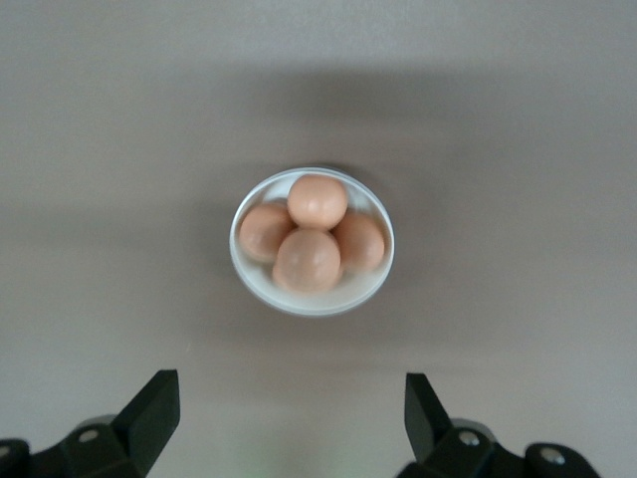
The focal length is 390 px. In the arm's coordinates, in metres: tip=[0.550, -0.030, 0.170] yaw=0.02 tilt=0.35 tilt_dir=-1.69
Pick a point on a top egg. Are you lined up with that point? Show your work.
Top egg: at (318, 201)
Spot straight below the gripper: (311, 252)
Error right in the image ≈ 0.005 m
Error up in the image ≈ 0.035 m
Image right, in the arm's axes = (cos(yaw), sin(yaw)) = (cos(0.02), sin(0.02)) = (1.000, 0.020)
Image up, in the arm's axes = (-sin(yaw), cos(yaw)) = (-0.020, 1.000)
Move = error right × image right + error up × image up = 0.005 × (1.000, 0.020) + 0.035 × (-0.020, 1.000) = (0.004, 0.035) m
Goal = tip + move = (0.550, -0.030) + (0.004, 0.035) = (0.554, 0.005) m
Length of the move = √(0.004² + 0.035²) = 0.035 m
Lined up (within 0.02 m)? 0.035 ≥ 0.02, so no
